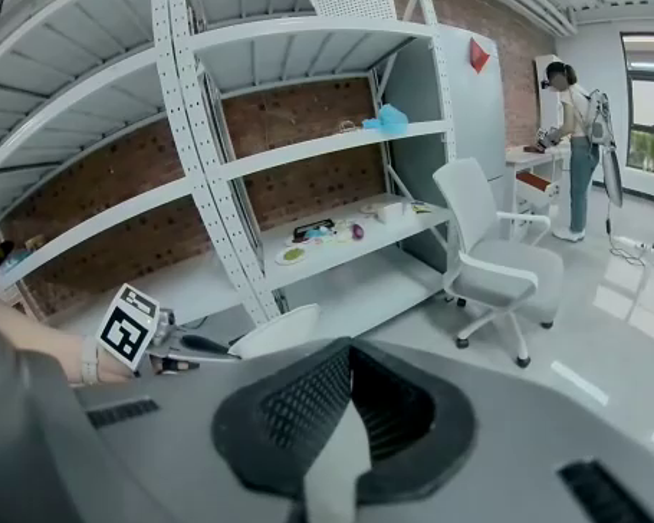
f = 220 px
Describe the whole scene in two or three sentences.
A dark gripper fills the bottom of the view, with an arm and a black-and-white square marker at the left. Behind it, white metal shelving holding a few small items stands in front of a brick wall, next to a white swivel chair on a shiny pale floor. At the far right, a person wearing a headset and a backpack-like device stands at a white table near a window.

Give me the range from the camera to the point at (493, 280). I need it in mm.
715 millimetres

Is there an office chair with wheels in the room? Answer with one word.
Yes

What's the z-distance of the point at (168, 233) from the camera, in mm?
1184 millimetres

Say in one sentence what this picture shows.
It shows a wide-angle view of a room with white metal shelves against a brick wall, a white office chair, a person standing at a table in the background, and a dark gripper in the foreground.

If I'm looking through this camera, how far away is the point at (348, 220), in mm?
1074 millimetres

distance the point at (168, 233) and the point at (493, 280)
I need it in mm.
1698 millimetres

